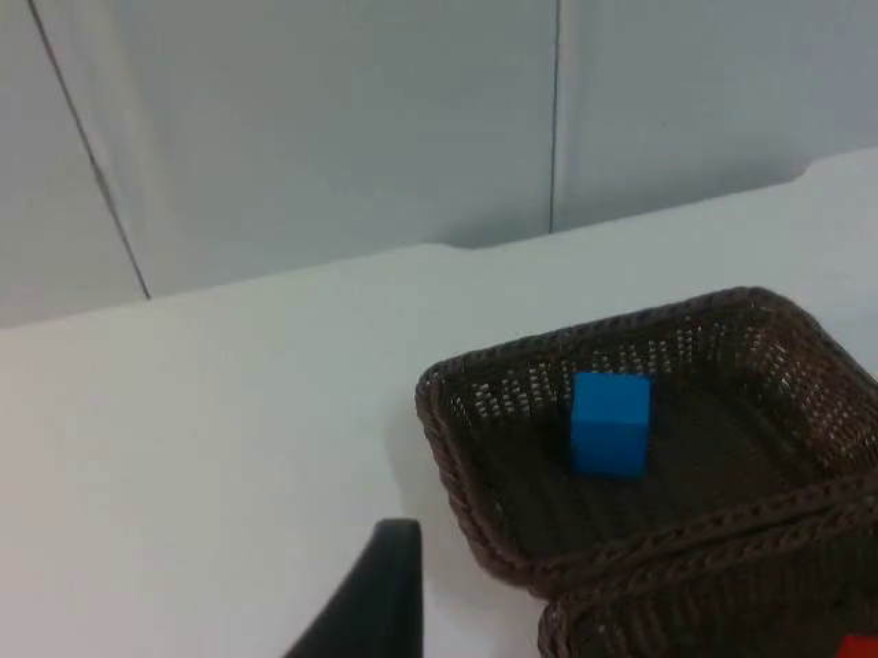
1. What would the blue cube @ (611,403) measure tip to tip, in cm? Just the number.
7
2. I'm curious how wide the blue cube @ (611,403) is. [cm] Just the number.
5
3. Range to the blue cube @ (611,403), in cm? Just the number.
56
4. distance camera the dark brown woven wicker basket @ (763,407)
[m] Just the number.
0.62
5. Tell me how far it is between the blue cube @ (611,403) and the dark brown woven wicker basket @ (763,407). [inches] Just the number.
5
